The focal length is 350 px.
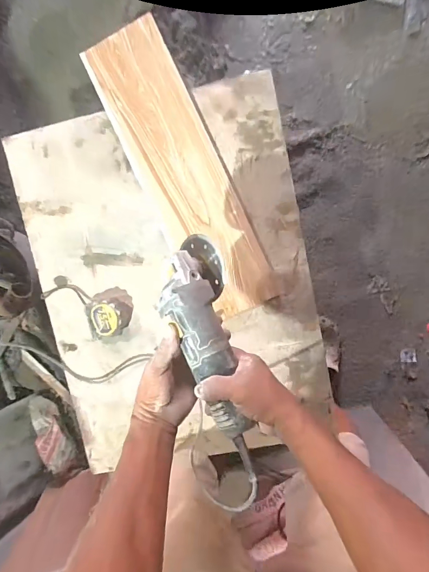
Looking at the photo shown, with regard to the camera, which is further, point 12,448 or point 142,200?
point 12,448

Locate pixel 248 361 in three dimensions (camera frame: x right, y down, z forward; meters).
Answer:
(0.045, 0.098, 0.449)

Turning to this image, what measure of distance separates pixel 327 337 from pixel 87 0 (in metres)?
1.139

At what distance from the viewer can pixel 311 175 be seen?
1077mm

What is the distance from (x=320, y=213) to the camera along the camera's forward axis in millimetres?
1095

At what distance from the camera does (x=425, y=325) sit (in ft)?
3.700

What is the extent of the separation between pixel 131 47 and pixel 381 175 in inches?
31.58

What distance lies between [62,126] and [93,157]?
109 millimetres

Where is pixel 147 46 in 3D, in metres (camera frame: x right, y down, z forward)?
(-0.136, -0.485, 0.702)

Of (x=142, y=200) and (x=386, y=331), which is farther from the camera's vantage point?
(x=386, y=331)

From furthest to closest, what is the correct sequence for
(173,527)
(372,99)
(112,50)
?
(372,99), (112,50), (173,527)

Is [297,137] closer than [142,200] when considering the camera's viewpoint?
No

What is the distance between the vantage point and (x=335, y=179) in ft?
3.516

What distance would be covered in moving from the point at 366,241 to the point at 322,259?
145 mm

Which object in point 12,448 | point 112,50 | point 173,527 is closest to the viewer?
point 173,527

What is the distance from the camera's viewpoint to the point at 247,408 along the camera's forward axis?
0.409m

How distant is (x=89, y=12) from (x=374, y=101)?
0.842 m

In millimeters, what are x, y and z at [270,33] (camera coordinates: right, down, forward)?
(170, -764, 1049)

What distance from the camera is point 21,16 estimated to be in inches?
41.73

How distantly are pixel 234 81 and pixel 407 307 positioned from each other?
2.818 feet

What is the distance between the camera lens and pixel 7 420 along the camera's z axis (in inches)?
48.84

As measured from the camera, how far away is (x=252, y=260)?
738 millimetres

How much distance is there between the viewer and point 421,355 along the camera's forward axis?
3.715 feet
